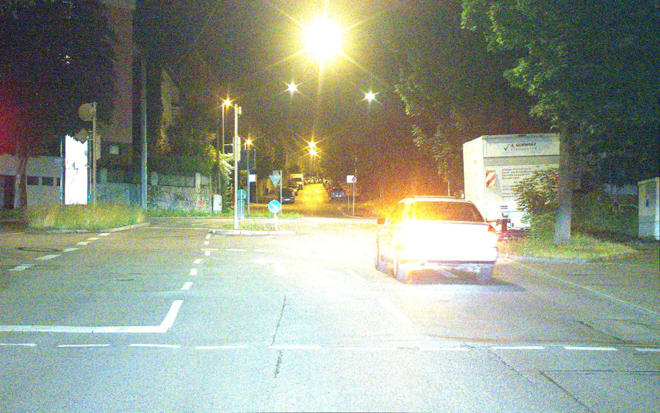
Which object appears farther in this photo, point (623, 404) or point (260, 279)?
point (260, 279)

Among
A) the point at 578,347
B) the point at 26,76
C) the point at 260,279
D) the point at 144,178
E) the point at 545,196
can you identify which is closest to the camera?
the point at 578,347

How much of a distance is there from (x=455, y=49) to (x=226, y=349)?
3290 centimetres

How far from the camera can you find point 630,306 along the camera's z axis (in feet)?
53.4

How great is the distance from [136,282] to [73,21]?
3286cm

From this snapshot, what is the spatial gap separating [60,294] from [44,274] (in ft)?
12.5

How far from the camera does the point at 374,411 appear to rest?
827cm

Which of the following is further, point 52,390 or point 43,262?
point 43,262

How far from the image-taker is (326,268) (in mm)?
23023

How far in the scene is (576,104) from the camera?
2858 centimetres

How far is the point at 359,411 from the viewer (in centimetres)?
829

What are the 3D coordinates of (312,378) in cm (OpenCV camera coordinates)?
(-12, 143, 964)

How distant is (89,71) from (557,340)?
129 feet

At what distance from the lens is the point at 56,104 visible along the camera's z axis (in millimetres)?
48165

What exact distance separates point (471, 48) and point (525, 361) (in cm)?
3314

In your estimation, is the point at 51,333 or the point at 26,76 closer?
the point at 51,333

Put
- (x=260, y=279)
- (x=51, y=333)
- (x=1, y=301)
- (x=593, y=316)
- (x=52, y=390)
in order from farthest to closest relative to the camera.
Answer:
(x=260, y=279)
(x=1, y=301)
(x=593, y=316)
(x=51, y=333)
(x=52, y=390)

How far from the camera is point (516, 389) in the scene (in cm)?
930

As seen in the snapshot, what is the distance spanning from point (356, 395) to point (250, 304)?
7.02 metres

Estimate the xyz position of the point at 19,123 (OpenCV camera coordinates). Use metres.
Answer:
(-12.42, -3.16, 47.36)

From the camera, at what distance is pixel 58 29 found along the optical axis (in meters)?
49.7

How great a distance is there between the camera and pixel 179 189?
7092 cm

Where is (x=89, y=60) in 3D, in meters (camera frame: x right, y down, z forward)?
(-10.02, -5.95, 49.64)
